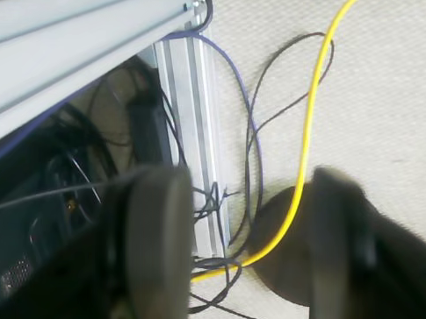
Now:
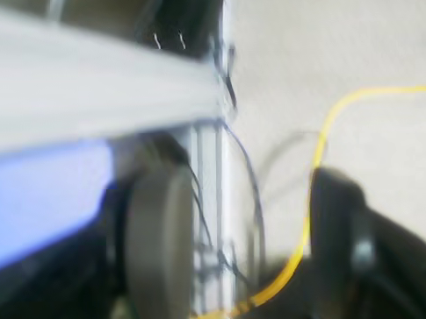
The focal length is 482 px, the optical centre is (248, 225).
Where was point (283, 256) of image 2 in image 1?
[286, 183]
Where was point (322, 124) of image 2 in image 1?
[330, 23]
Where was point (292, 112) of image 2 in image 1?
[291, 5]
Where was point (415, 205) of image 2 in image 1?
out of view
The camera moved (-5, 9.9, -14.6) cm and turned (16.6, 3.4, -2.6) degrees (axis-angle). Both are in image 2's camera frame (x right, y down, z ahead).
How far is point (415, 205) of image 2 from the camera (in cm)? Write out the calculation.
Match in image 1: out of view, so can't triangulate
Depth ~ 84.6 cm
